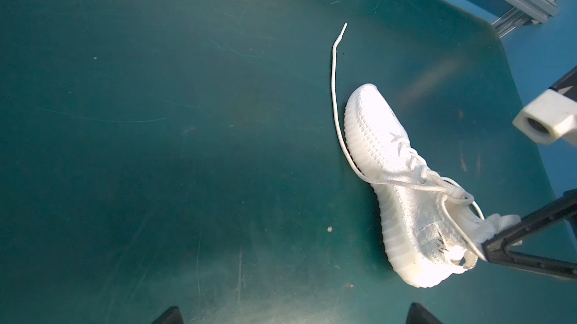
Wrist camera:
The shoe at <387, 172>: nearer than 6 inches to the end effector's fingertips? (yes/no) No.
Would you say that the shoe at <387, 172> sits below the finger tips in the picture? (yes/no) No.
